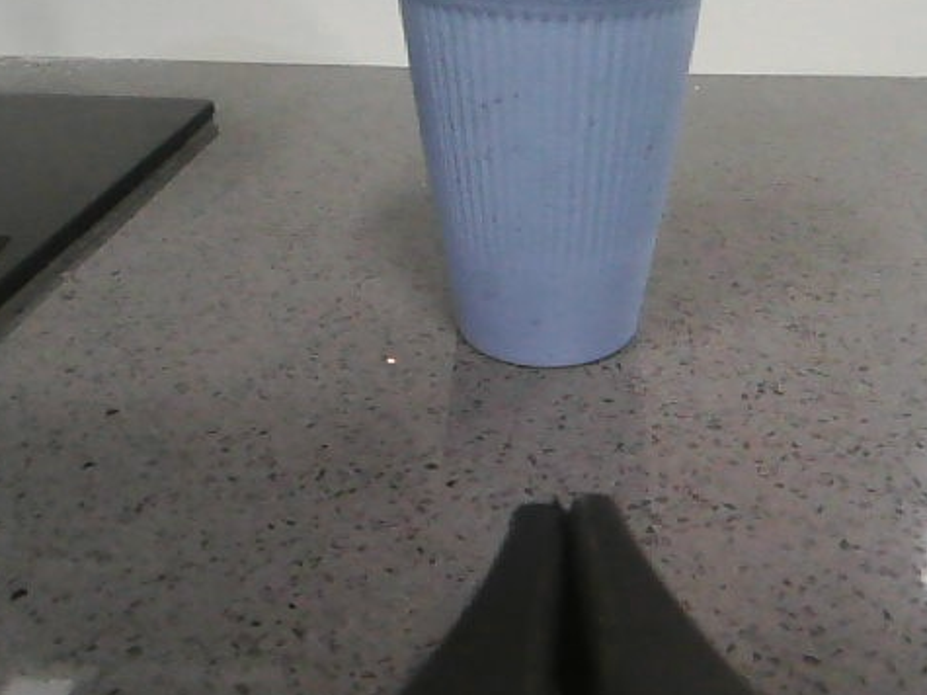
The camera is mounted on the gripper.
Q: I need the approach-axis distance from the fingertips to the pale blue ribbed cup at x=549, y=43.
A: 12.6 centimeters
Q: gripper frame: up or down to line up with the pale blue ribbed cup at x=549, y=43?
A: up
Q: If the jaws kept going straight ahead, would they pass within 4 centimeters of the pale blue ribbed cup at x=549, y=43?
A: no
